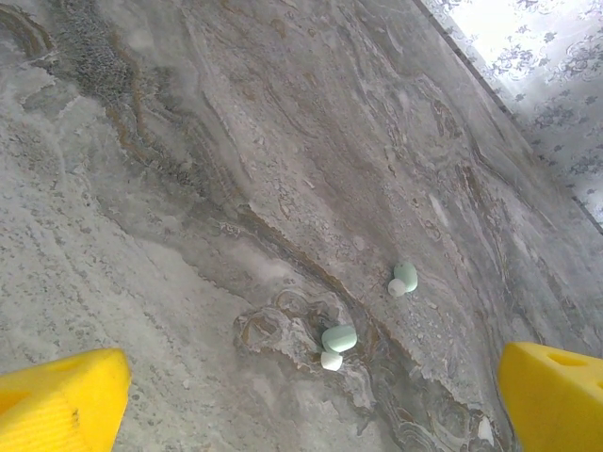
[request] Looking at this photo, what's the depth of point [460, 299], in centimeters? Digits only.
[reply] 31
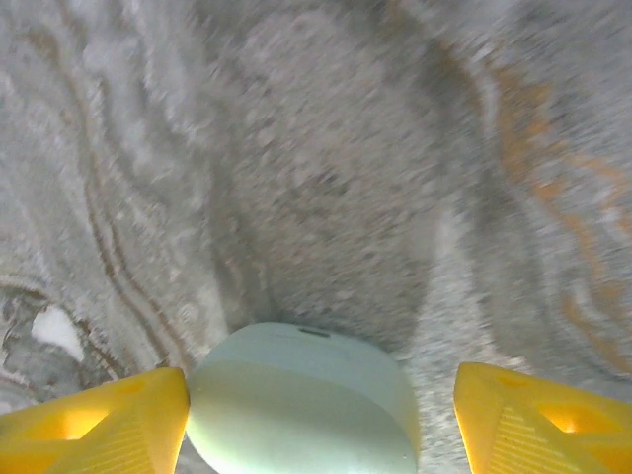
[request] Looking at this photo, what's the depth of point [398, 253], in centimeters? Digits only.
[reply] 10
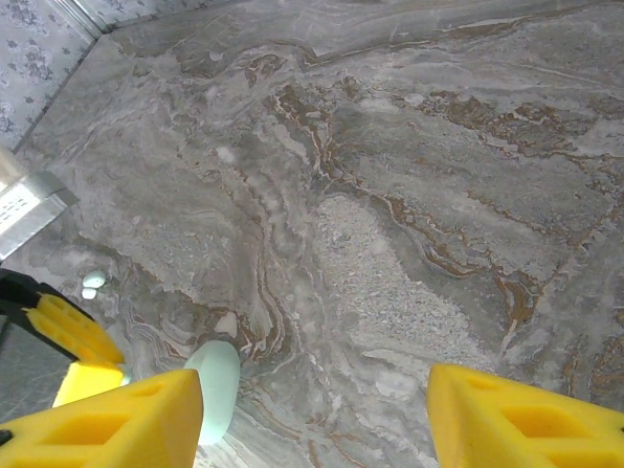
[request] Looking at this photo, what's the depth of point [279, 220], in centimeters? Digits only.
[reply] 34
